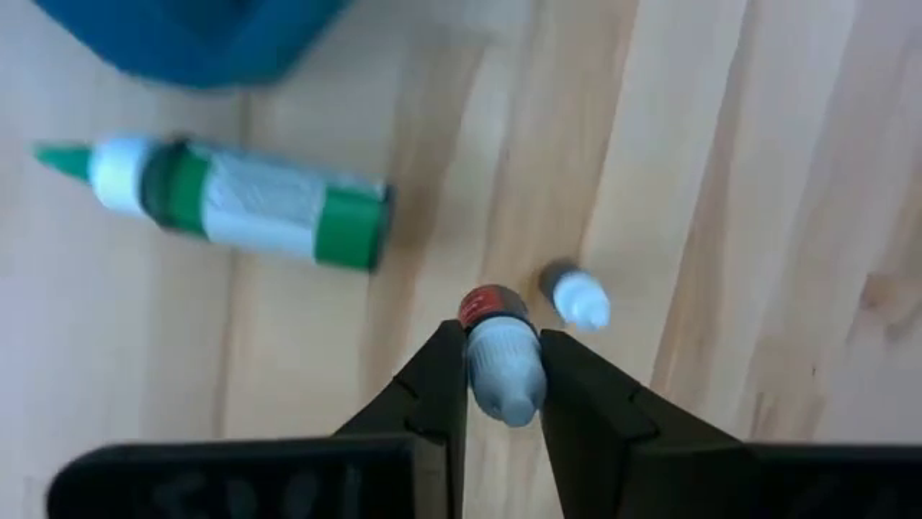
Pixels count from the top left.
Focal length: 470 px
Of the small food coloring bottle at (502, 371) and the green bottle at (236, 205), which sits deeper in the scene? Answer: The green bottle.
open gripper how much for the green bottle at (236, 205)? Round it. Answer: 3 centimetres.
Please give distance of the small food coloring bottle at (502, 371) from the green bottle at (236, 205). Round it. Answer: 11 centimetres.
